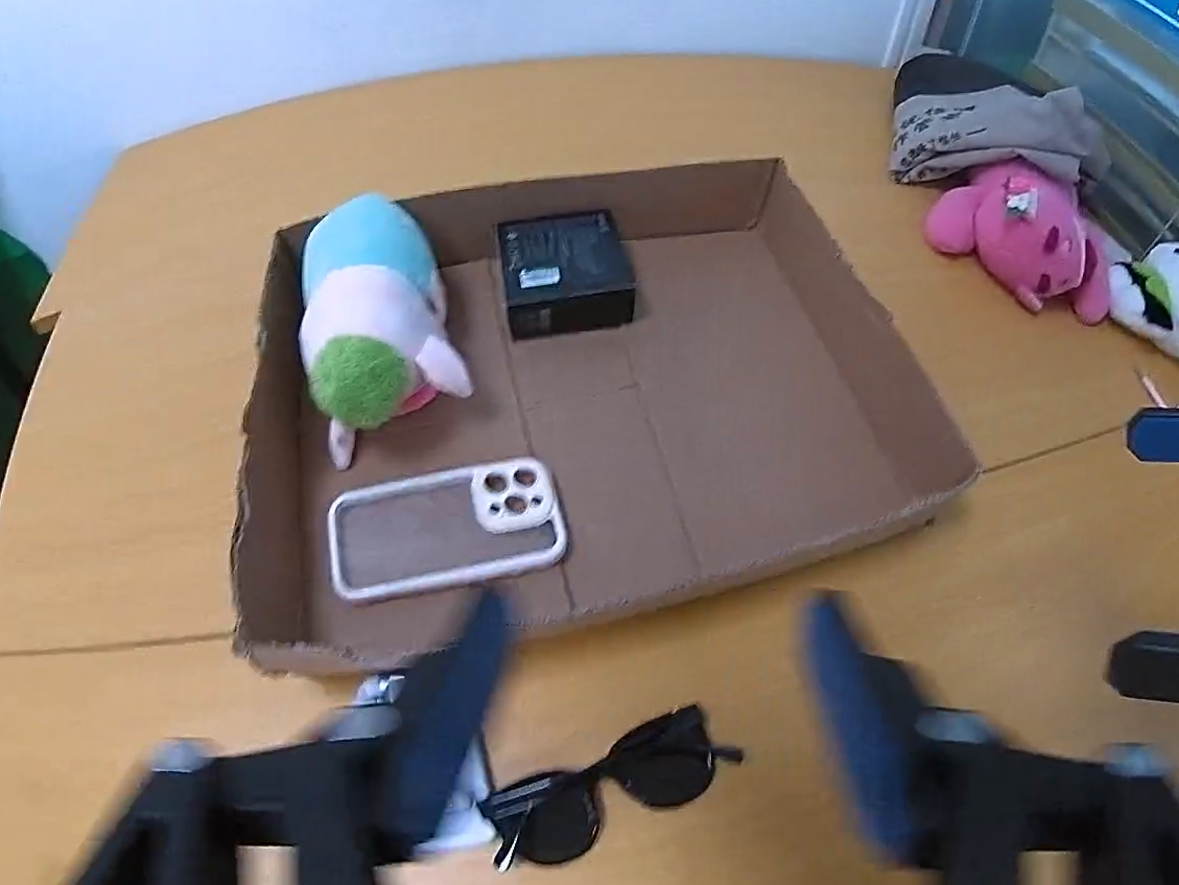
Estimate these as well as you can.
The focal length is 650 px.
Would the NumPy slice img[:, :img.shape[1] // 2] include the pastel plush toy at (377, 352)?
Yes.
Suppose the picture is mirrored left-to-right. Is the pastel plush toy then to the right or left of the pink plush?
Right.
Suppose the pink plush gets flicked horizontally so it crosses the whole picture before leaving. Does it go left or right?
Left.
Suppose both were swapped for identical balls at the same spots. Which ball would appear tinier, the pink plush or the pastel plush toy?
The pink plush.
